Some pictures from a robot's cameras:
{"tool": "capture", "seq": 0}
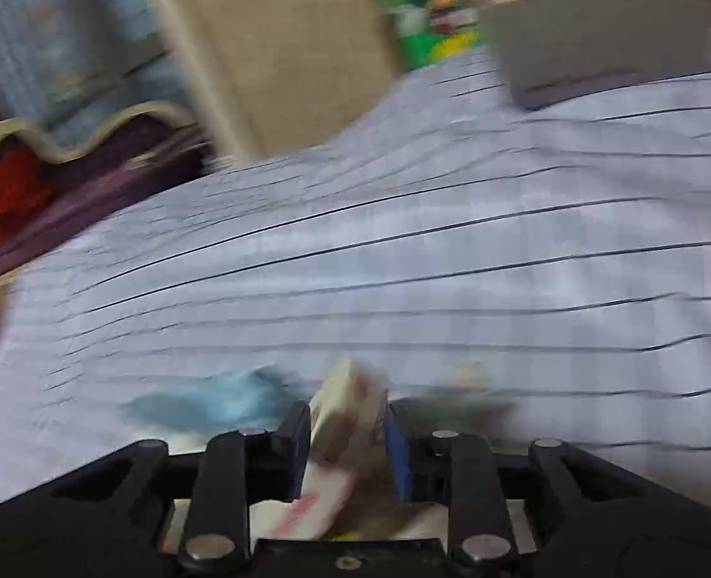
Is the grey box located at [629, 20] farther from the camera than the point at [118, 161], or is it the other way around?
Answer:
point at [118, 161]
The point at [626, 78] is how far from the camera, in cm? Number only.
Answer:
36.3
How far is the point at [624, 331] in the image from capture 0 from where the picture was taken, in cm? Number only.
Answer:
25.8
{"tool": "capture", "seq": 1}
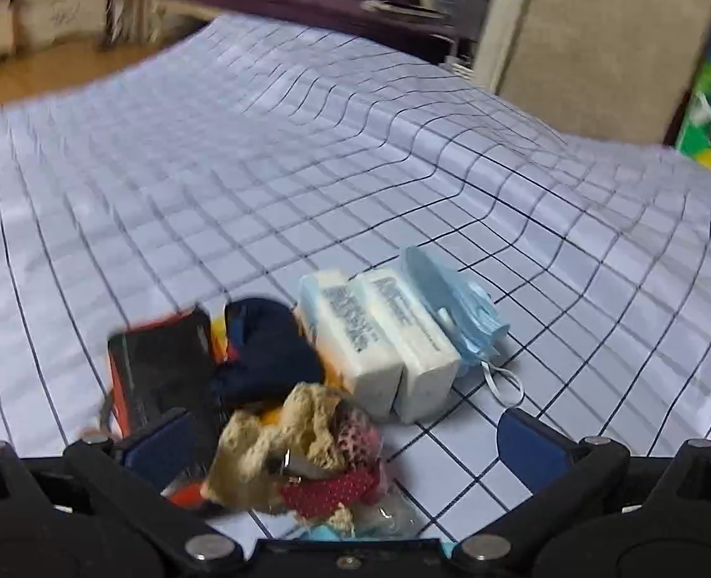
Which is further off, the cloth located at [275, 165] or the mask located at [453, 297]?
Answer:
cloth
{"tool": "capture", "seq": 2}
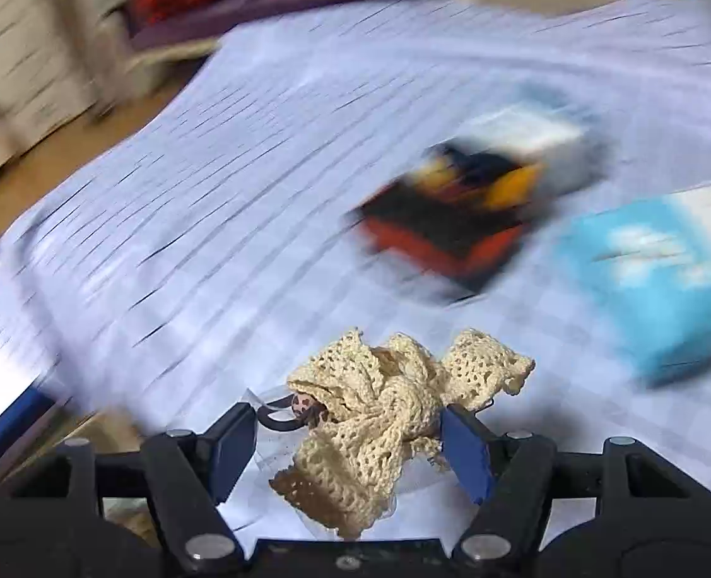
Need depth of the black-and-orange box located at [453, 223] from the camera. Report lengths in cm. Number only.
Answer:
31.8
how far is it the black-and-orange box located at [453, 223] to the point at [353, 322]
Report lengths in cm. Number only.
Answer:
9.6
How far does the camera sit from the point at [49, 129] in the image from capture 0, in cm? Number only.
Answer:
209.5
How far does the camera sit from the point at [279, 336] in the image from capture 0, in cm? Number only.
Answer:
37.3
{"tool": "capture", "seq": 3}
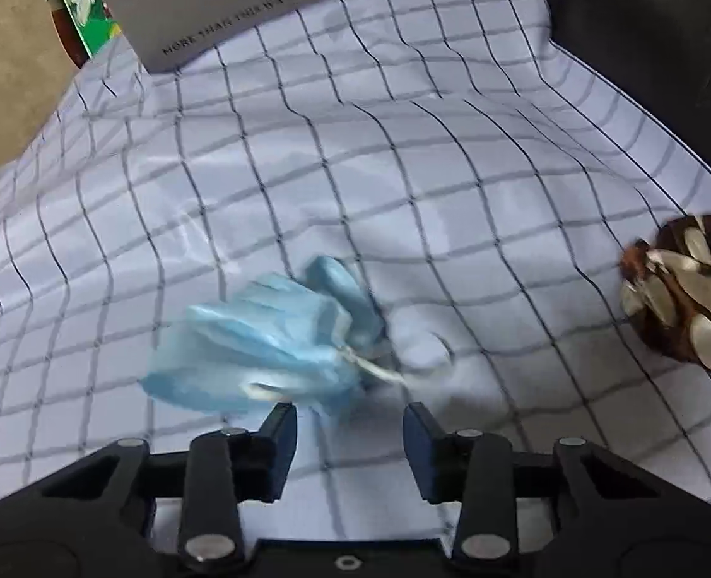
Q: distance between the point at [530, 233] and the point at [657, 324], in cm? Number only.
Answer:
9.0
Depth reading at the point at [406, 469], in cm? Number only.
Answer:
17.8
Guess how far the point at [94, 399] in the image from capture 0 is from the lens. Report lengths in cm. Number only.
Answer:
42.0
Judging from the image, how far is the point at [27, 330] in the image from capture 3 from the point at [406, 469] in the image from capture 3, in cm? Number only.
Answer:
27.2
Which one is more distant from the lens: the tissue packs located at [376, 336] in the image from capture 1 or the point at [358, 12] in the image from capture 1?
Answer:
point at [358, 12] in the image from capture 1
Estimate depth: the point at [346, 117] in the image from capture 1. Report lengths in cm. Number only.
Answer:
56.8
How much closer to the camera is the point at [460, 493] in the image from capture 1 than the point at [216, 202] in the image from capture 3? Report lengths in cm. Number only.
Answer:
4.5
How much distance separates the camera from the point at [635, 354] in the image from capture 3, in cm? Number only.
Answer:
20.1
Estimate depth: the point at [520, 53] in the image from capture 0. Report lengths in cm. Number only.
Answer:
36.3
